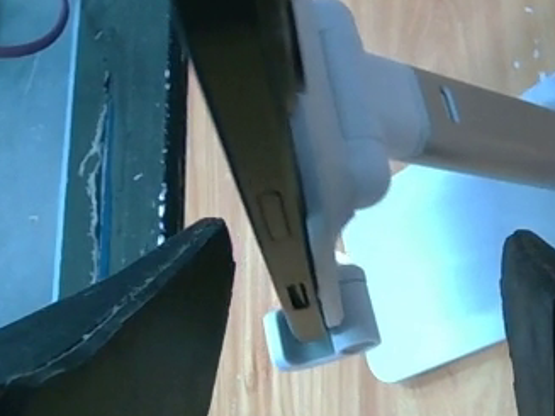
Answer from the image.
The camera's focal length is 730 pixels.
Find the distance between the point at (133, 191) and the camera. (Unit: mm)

The point at (133, 191) is at a depth of 427 mm.

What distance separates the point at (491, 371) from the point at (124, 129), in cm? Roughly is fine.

The point at (124, 129) lies at a distance from the point at (491, 371) of about 29 cm.

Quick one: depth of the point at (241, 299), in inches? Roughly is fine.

The distance from the camera to the point at (241, 299) is 13 in.

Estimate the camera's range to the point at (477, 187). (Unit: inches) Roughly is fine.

The estimated depth of the point at (477, 187) from the camera is 9 in.

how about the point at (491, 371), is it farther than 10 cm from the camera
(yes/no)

yes

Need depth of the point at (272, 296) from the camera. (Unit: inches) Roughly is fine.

Looking through the camera, the point at (272, 296) is about 12 in away.

